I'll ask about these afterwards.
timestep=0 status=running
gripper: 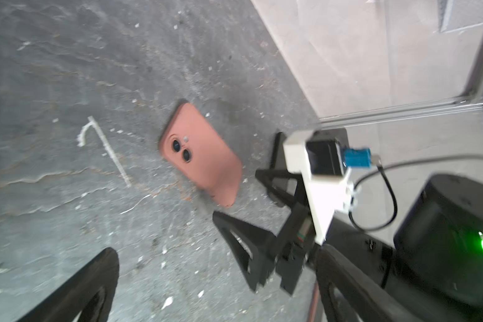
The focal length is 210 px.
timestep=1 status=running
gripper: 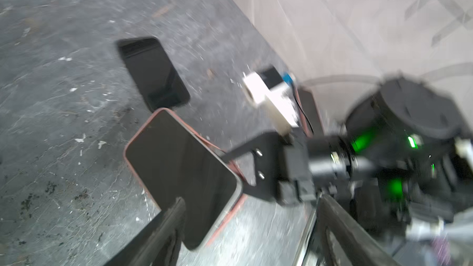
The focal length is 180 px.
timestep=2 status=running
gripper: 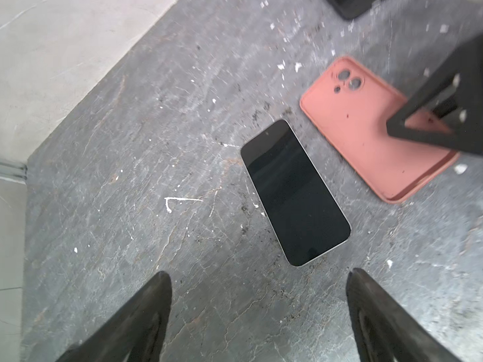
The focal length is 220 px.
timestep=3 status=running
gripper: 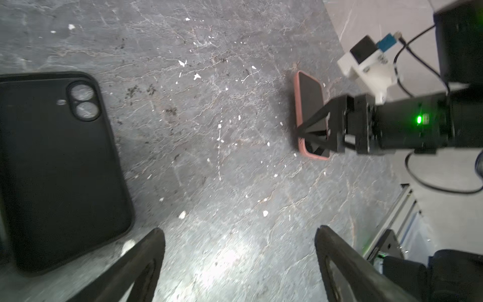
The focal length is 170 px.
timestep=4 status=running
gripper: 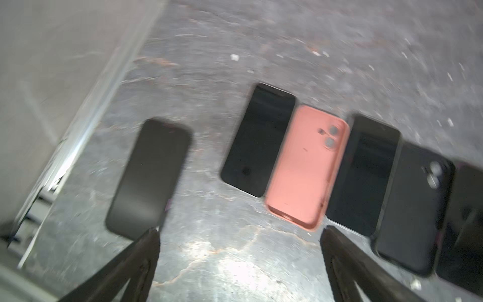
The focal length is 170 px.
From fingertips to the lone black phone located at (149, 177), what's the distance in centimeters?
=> 18.6 cm.
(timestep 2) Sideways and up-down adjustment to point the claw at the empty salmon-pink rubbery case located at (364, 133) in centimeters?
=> Right by 11.5 cm / up by 0.6 cm.
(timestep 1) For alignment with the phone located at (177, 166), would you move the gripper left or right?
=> Left.
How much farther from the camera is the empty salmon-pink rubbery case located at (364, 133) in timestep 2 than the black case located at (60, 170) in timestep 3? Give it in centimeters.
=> 9.1 cm.
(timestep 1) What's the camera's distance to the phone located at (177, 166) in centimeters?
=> 17.6 cm.
